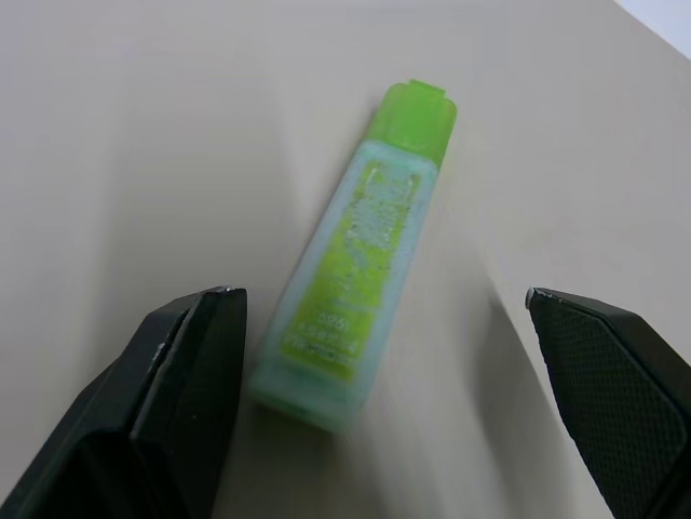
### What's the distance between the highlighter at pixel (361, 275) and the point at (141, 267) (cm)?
roughly 5.4 cm

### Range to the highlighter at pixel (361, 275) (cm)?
roughly 9.9 cm

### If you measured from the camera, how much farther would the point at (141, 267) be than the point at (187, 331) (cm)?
roughly 3.6 cm

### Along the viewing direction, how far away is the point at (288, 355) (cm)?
roughly 8.7 cm

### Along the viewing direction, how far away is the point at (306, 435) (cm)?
roughly 8.8 cm

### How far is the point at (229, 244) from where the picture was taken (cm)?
roughly 11.0 cm

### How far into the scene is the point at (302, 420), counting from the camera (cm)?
roughly 8.7 cm

